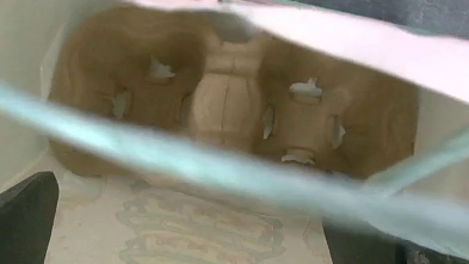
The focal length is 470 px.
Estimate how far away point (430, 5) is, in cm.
29.2
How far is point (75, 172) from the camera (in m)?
0.277
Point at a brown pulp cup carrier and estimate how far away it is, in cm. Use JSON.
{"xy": [109, 71], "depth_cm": 30.2}
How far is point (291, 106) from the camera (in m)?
0.308
